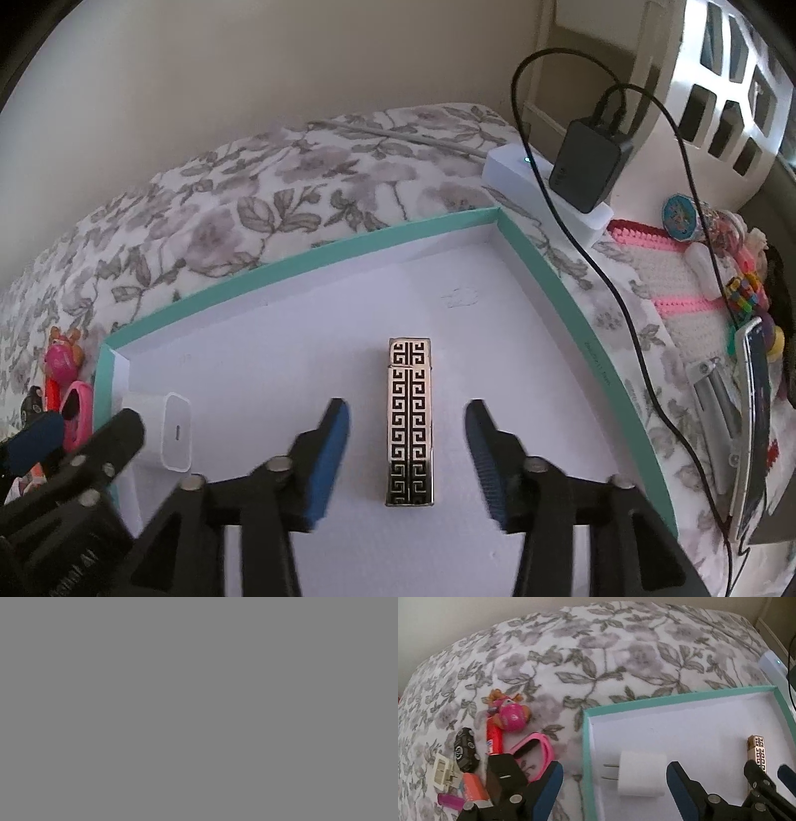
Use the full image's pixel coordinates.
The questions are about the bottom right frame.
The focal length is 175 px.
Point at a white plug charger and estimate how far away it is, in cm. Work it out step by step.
Pixel: (640, 773)
Opposite edges: (633, 796), (635, 751)
Apparent span = sqrt((635 - 633)**2 + (796 - 751)**2) = 45 px
Physical span ~ 3.9 cm
Distance from the camera = focal length * physical span / apparent span = 175 * 3.9 / 45 = 15.2 cm
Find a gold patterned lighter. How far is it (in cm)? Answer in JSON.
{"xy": [756, 751], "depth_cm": 15.0}
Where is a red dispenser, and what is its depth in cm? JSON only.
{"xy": [494, 739], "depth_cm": 17.4}
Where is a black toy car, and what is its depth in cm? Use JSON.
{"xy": [466, 751], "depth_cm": 16.2}
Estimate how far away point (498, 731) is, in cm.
18.2
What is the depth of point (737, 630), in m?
0.288
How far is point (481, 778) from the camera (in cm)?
16.7
